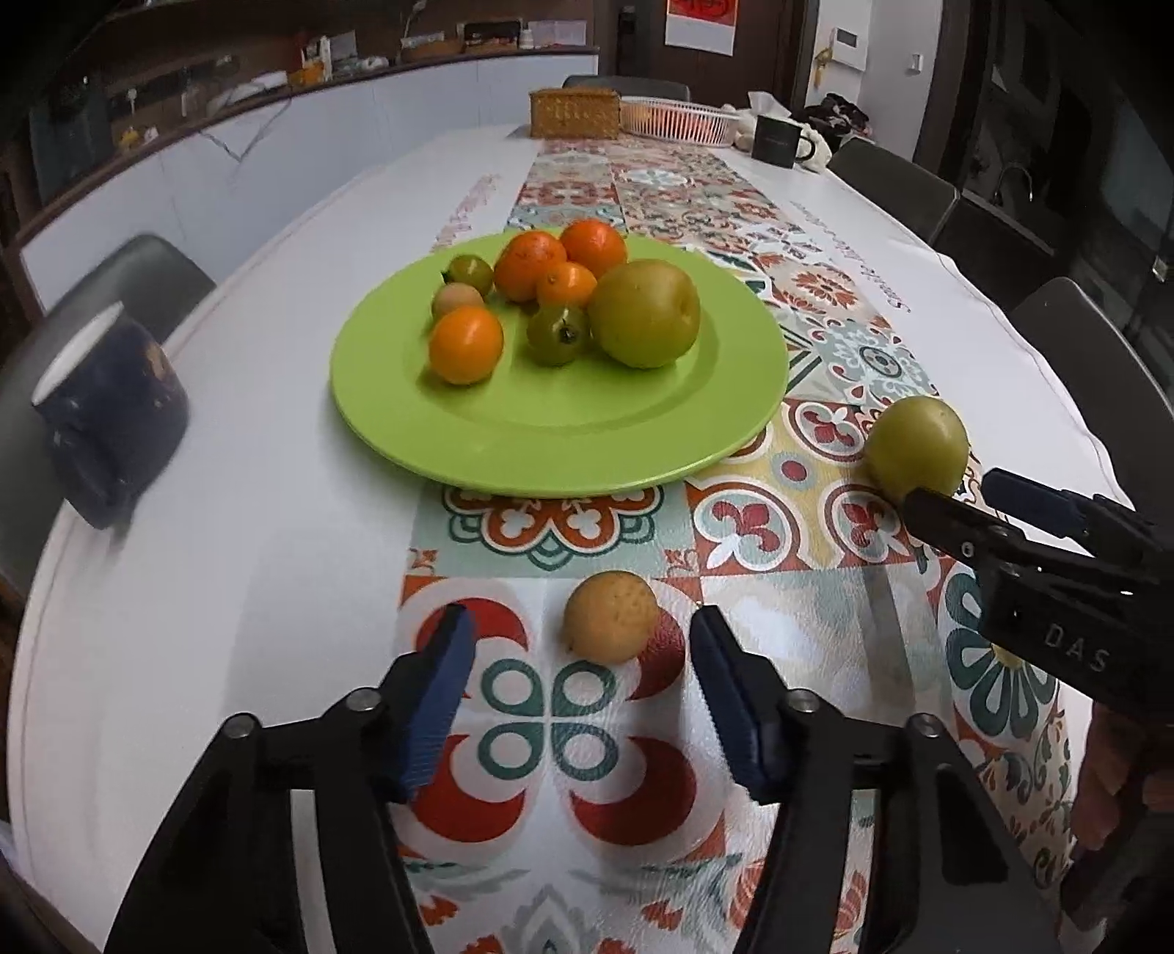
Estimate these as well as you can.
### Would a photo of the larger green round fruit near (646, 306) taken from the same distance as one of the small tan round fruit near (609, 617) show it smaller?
No

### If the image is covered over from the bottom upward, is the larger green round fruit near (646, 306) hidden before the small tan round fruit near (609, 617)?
No

